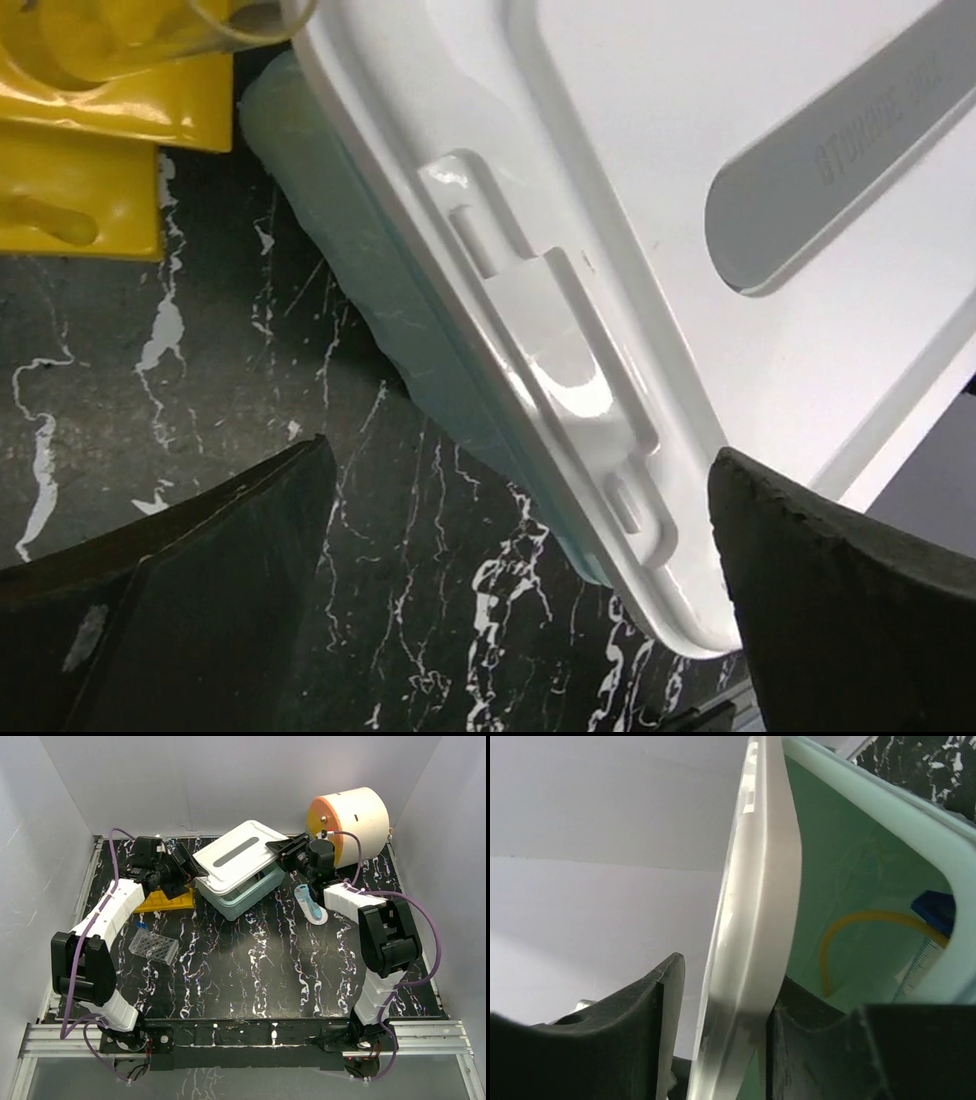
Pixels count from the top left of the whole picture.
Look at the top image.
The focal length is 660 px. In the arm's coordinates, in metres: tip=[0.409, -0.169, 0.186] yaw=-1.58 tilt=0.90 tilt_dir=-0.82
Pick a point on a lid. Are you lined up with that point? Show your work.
Lid: at (655, 122)
Spot straight below the gripper: (516, 450)
Gap right in the image ~ 0.043 m
Gap up in the image ~ 0.071 m
Image right, in the arm's axes = (cos(yaw), sin(yaw)) = (cos(-1.58), sin(-1.58)) = (-0.009, -1.000)
Image up, in the arm's axes = (-sin(yaw), cos(yaw)) = (1.000, -0.009)
Move = gap right * image right + gap up * image up = 0.043 * (-0.009, -1.000) + 0.071 * (1.000, -0.009) = (0.071, -0.044) m
Goal = tip + move = (0.409, -0.169) + (0.071, -0.044) = (0.480, -0.213) m
Length of the move = sqrt(0.071**2 + (-0.044)**2) = 0.084 m
Lined up (within 0.02 m)? 0.084 >= 0.02, so no
